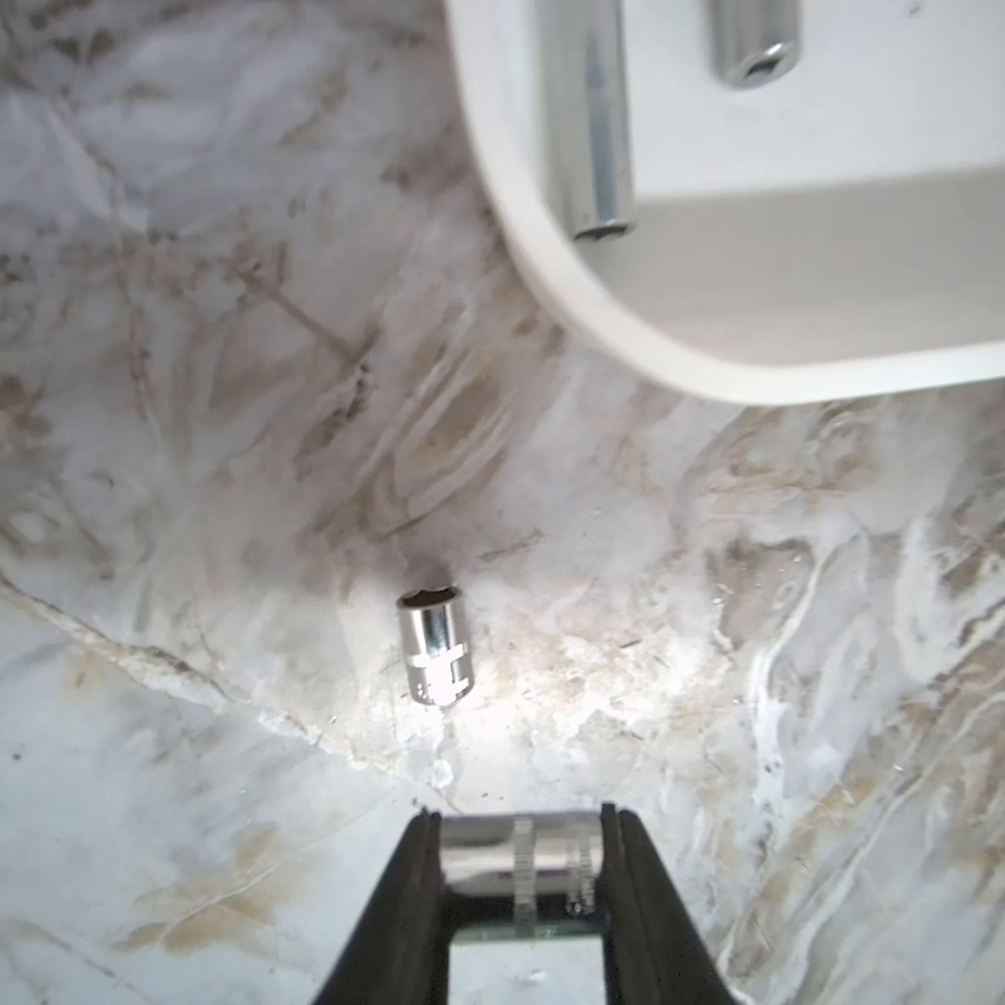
**Question:** Compute the depth of the short cylinder near x=436, y=654 in camera coordinates.
**Answer:** 144 millimetres.

**Question:** Jaw opening for the short cylinder near x=436, y=654?
**Answer:** 17 millimetres.

